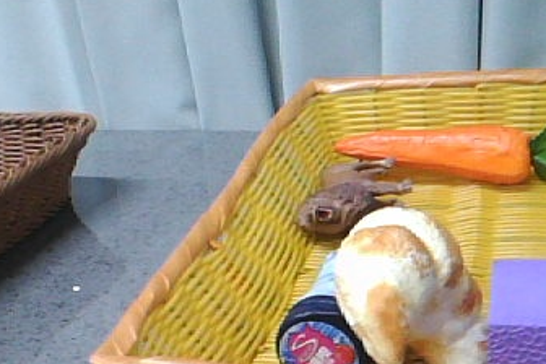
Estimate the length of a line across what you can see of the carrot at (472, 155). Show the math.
Real size ≈ 3.8 cm
Edges: (472, 178), (474, 125)
Size in pixels = sqrt((474 - 472)^2 + (178 - 125)^2) = 53 px
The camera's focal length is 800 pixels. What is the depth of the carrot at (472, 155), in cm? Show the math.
Distance from the camera = focal length * real size / size in pixels = 800 * 3.8 / 53 = 57.4 cm
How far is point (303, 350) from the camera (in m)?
0.385
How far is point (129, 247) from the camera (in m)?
0.594
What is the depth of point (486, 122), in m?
0.604
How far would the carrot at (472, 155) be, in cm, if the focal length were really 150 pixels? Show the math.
Distance from the camera = focal length * real size / size in pixels = 150 * 3.8 / 53 = 10.8 cm
